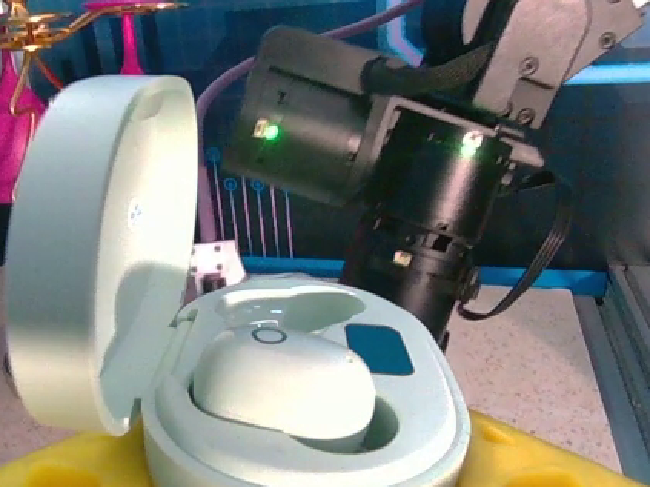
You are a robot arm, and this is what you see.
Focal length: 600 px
depth check: pixel <346, 401> vs pixel <616, 464>, which is farther
A. pixel <616, 464>
B. pixel <346, 401>
Answer: A.
Is pixel <315, 139> or pixel <515, 266> the nearer one?
A. pixel <515, 266>
B. pixel <315, 139>
Answer: B.
Compare pixel <352, 40> with pixel <94, 340>: which one is closer to the camera?
A. pixel <94, 340>
B. pixel <352, 40>
Answer: A.
From where this photo was taken, how far away is pixel <263, 335>?
A. 7.2 cm
B. 12.4 cm
Answer: A.
Report the point-to-point distance between pixel <515, 266> and pixel <352, 40>.
A. 31.3 cm
B. 18.8 cm
Answer: A.
